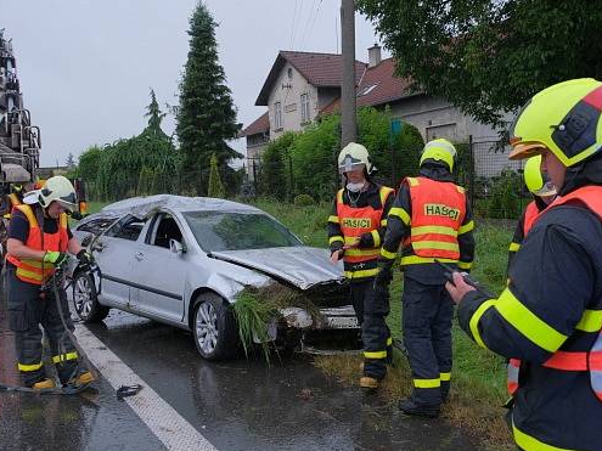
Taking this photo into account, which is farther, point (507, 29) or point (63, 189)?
point (507, 29)

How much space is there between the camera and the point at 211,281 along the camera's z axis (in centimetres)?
626

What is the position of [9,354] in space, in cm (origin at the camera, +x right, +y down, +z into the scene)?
(-288, 127, 668)

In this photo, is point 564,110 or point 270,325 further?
point 270,325

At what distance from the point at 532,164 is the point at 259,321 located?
2.84m

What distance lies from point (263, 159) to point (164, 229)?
1550cm

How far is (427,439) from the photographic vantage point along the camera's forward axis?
14.3ft

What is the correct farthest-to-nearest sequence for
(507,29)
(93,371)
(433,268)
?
(507,29) → (93,371) → (433,268)

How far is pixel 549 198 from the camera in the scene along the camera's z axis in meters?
3.95

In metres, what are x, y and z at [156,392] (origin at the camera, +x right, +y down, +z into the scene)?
(-1.16, 1.34, 5.45)

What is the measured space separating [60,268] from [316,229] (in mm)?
8365

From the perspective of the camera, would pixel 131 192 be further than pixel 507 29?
Yes

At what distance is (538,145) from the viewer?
209cm

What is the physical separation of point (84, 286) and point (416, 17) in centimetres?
721

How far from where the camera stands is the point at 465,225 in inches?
197

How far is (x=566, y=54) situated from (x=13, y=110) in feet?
28.7

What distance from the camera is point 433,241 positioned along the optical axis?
477cm

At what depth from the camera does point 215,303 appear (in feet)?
20.2

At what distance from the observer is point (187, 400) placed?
5236 millimetres

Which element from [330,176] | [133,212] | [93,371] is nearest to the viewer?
[93,371]

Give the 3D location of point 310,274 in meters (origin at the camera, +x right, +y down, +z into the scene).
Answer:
(0.09, 0.45, 6.30)

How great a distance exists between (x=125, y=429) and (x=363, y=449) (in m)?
1.63

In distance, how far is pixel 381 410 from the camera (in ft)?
16.2
